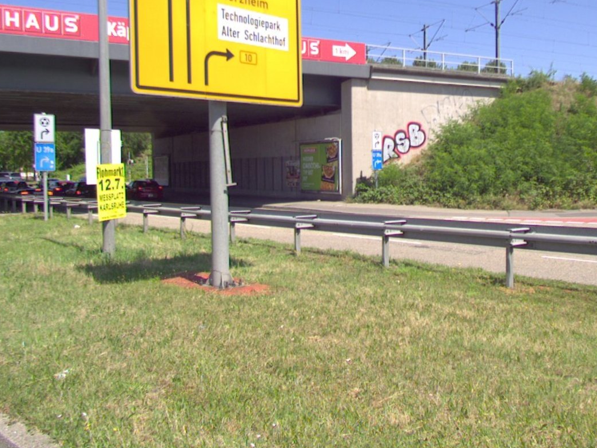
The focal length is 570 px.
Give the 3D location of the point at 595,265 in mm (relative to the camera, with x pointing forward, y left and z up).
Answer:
(9798, -5285, -730)

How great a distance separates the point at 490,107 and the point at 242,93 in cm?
2403

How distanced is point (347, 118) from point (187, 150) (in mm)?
21068

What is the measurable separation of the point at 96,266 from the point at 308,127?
2326cm

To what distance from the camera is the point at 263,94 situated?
7527 mm

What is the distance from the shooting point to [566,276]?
8631 millimetres

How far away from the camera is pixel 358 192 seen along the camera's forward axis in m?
28.0

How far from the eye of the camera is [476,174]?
79.8ft

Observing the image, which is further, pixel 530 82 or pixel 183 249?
pixel 530 82

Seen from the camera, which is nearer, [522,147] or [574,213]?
[574,213]

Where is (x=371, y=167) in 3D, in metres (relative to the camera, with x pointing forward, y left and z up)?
(27.13, -3.55, 2.62)

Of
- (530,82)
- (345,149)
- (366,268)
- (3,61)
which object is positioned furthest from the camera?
(530,82)

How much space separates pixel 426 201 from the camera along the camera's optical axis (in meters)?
25.0

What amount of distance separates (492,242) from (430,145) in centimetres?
2366

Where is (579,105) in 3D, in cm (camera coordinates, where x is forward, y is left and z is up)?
(2760, -1434, 583)

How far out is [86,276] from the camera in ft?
27.8

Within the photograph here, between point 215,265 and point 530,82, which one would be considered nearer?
point 215,265

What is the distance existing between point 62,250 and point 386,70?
20309 millimetres

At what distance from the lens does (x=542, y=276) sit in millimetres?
8684

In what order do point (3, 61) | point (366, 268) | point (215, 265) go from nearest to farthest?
1. point (366, 268)
2. point (215, 265)
3. point (3, 61)

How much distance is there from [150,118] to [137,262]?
26.6m

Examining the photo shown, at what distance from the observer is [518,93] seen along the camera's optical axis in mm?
31890

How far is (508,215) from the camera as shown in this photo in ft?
71.8
